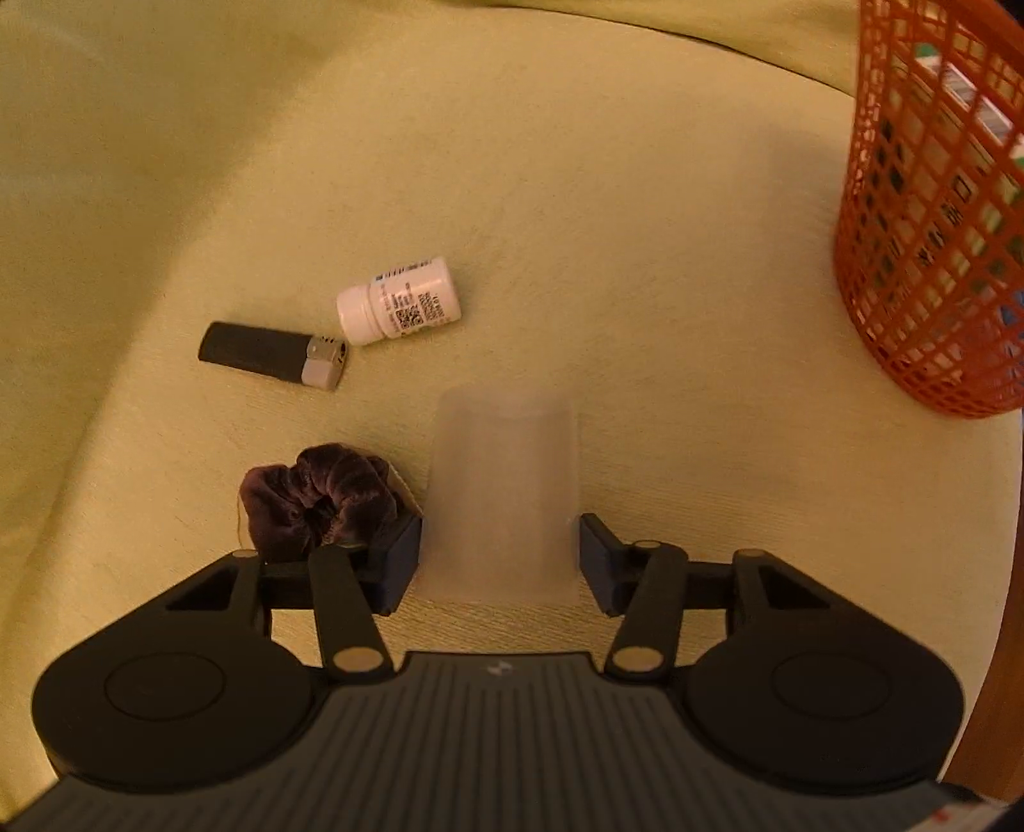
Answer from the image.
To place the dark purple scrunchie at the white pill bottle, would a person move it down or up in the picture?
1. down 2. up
2.
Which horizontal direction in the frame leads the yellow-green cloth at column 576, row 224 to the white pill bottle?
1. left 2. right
1.
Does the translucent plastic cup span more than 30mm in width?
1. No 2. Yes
2.
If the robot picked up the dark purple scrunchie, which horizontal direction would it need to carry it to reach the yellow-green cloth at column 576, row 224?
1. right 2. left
1.
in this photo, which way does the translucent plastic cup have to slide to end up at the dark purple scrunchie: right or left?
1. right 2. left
2.
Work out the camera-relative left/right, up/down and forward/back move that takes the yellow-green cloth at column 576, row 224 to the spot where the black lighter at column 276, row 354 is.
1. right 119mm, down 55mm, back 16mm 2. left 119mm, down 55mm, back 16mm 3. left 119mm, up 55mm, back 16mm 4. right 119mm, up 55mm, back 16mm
2.
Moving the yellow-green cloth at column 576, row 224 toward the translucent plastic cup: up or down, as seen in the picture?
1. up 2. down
2.
